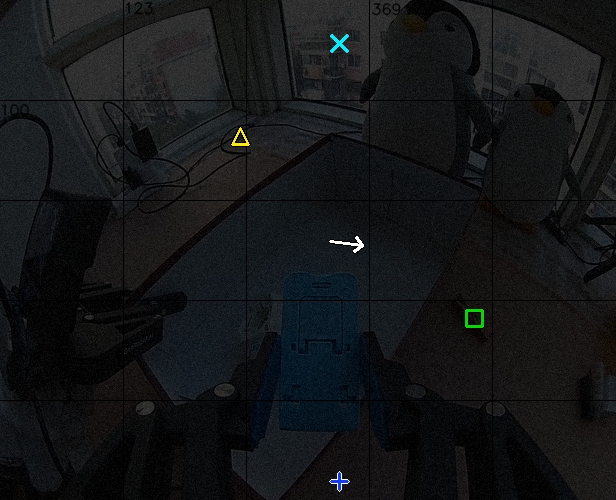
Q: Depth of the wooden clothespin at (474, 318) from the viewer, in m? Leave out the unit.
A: 0.23
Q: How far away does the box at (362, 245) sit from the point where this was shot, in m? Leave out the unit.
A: 0.32
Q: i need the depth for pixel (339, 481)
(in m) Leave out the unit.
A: 0.16
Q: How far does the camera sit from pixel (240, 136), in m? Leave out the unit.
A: 0.56
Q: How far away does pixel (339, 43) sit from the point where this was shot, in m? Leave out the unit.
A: 0.45
